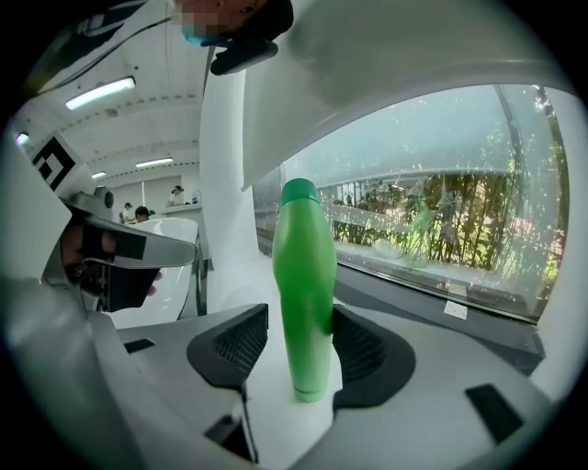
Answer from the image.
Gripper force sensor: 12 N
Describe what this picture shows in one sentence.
A wide-angle view from a gripper shows a bottle between its jaws beside a window with plants outside, with a room and a few people in the background.

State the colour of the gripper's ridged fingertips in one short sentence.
The ridged fingertips are black.

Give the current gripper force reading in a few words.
12 N

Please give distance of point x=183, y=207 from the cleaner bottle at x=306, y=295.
Approx. 67.1 in.

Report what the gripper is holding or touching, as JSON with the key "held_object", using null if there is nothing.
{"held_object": "bottle"}

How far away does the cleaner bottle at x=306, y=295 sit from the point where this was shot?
Approx. 3.5 in.

